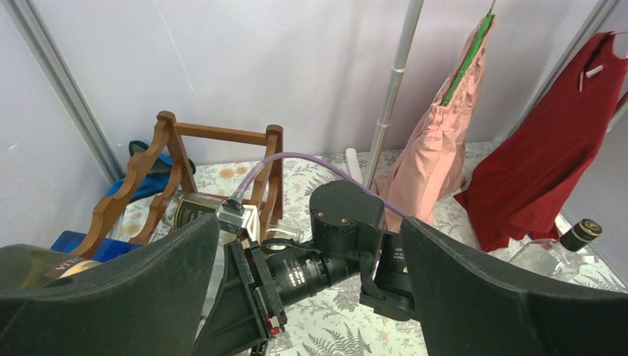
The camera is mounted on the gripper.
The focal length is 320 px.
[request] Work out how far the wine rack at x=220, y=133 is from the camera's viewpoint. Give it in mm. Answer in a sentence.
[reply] The range from the camera to the wine rack at x=220, y=133 is 594 millimeters.
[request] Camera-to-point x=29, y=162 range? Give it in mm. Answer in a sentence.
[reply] In this image, the depth of point x=29, y=162 is roughly 524 millimeters.
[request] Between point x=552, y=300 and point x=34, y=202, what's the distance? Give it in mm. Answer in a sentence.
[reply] distance from point x=552, y=300 to point x=34, y=202 is roughly 695 millimeters
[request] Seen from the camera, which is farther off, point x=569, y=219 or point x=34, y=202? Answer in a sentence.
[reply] Comparing how far point x=569, y=219 and point x=34, y=202 are from the camera, the farther is point x=569, y=219.
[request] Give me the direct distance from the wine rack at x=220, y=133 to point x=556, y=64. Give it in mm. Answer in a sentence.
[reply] A string stretched from the wine rack at x=220, y=133 to point x=556, y=64 would measure 915 millimeters.
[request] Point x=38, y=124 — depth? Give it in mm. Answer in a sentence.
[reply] The z-distance from the camera to point x=38, y=124 is 554 millimeters.
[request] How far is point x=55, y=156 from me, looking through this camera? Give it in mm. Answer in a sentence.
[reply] Point x=55, y=156 appears at a camera distance of 590 millimeters.
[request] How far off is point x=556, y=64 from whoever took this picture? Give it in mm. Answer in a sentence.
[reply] Point x=556, y=64 has a depth from the camera of 867 millimeters.
